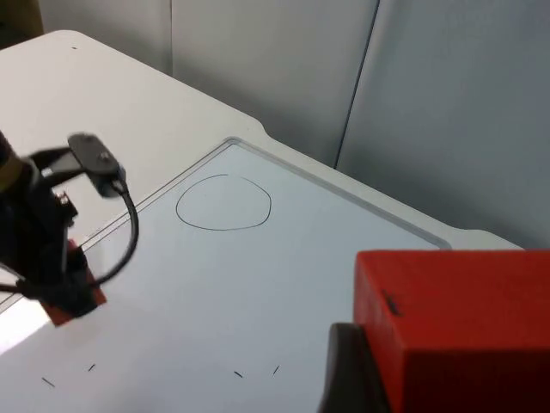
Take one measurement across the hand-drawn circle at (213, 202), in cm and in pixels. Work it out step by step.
Physical size ≈ 13.4 cm
Opposite edges: (177, 202), (271, 202)
Size in pixels = 271 - 177 = 94 px
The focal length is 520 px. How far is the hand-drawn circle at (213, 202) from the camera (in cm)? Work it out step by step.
Depth = focal length · physical size / size in pixels = 520 · 13.4 / 94 = 74.1 cm
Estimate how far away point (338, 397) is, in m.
0.084
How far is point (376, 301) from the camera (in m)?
0.097
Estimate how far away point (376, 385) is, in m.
0.088
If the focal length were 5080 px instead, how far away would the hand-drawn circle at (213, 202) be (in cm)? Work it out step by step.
Depth = focal length · physical size / size in pixels = 5080 · 13.4 / 94 = 724.2 cm
